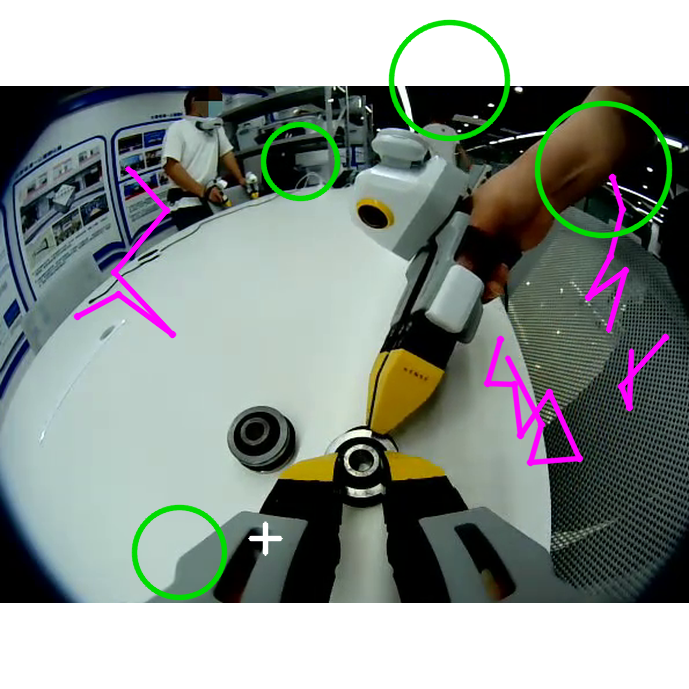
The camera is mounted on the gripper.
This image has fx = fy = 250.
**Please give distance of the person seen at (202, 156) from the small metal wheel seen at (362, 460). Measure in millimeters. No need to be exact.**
1603 mm

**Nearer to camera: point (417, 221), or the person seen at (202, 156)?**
point (417, 221)

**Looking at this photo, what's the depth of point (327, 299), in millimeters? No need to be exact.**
274 mm

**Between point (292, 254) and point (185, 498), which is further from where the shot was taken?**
point (292, 254)

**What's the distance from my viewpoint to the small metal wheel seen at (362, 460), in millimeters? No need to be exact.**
124 mm

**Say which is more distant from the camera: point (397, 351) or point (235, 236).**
point (235, 236)

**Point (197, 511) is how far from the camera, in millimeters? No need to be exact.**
110 mm

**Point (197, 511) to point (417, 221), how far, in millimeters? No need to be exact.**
231 mm

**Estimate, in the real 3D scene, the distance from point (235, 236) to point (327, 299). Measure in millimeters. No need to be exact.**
438 mm

